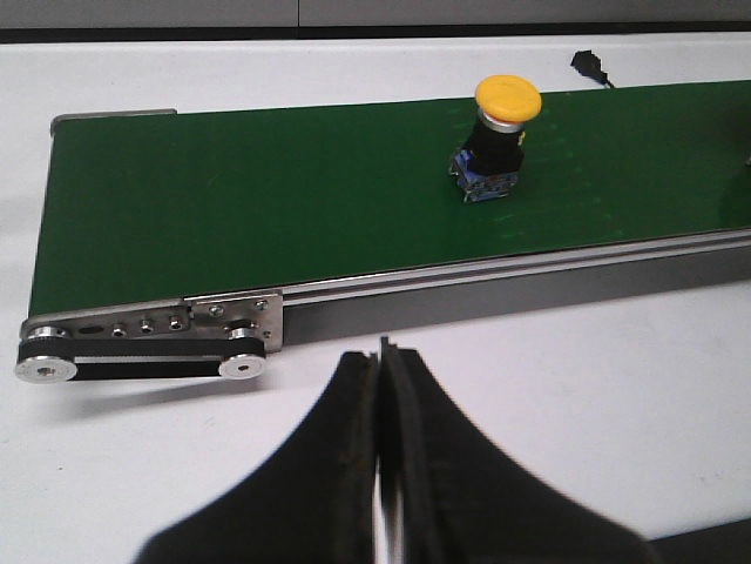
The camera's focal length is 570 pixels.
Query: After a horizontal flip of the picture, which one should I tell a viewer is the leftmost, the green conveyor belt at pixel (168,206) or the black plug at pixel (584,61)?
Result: The black plug
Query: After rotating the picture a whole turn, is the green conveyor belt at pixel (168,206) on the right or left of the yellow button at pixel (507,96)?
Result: Left
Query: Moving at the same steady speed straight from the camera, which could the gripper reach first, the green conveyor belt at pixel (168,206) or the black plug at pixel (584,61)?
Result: The green conveyor belt
